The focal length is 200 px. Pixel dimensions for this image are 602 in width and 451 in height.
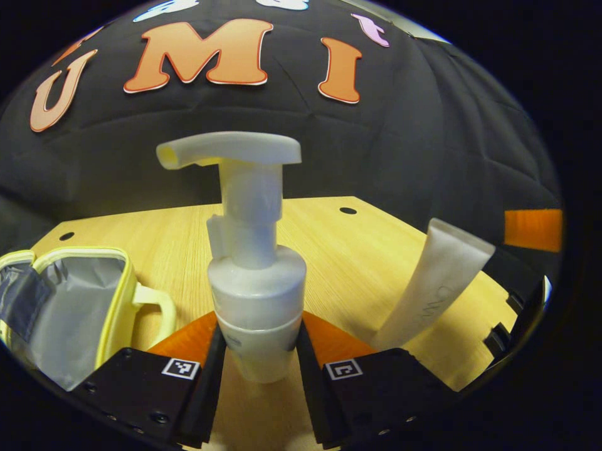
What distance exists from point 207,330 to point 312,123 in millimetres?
594

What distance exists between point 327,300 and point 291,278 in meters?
0.21

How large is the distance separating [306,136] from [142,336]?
0.62m

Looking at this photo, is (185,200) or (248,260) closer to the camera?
(248,260)

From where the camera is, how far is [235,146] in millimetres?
60

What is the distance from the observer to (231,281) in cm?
7.7

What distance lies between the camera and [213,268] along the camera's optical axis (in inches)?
3.26

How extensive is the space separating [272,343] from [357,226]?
0.47m

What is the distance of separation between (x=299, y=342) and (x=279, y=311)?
42 millimetres

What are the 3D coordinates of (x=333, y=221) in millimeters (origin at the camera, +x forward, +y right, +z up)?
(535, 89, 13)

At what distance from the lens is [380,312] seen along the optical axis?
253 millimetres

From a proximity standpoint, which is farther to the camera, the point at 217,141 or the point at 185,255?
the point at 185,255

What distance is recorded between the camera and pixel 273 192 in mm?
74

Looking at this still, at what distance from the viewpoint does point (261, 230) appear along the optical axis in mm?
77

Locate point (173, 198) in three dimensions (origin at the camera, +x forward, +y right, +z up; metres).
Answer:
(0.476, -0.353, 0.089)

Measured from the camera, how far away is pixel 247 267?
3.21 inches

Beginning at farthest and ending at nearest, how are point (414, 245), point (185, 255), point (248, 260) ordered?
point (414, 245) → point (185, 255) → point (248, 260)

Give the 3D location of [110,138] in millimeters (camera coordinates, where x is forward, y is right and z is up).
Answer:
(282, -460, 266)

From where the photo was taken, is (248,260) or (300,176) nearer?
(248,260)

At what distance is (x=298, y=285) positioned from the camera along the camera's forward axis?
86mm

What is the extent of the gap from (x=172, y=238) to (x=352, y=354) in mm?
409

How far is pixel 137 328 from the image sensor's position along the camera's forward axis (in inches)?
5.89

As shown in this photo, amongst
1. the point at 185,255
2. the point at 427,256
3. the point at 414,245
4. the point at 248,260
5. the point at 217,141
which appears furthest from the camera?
the point at 414,245
